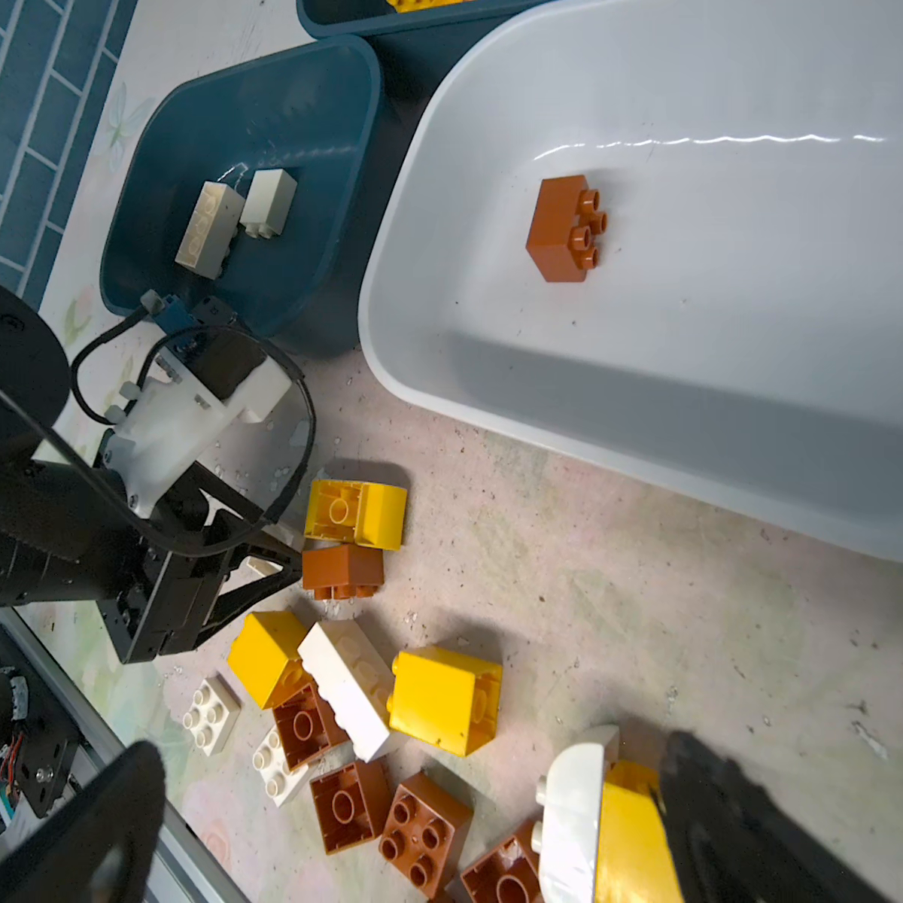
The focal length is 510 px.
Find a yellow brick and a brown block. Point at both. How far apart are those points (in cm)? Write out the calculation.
Yellow brick: at (443, 703), depth: about 21.5 cm
Brown block: at (568, 220), depth: about 22.2 cm
Gap in the image plane: about 20.1 cm
Depth gap = 22.2 - 21.5 = 0.7 cm
Total distance = sqrt(gap in the image plane^2 + depth gap^2) = sqrt(20.1^2 + 0.7^2) = 20.1 cm
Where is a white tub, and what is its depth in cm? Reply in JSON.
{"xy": [829, 346], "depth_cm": 19.1}
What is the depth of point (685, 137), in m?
0.228
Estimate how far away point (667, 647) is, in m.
0.203
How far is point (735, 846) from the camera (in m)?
0.068
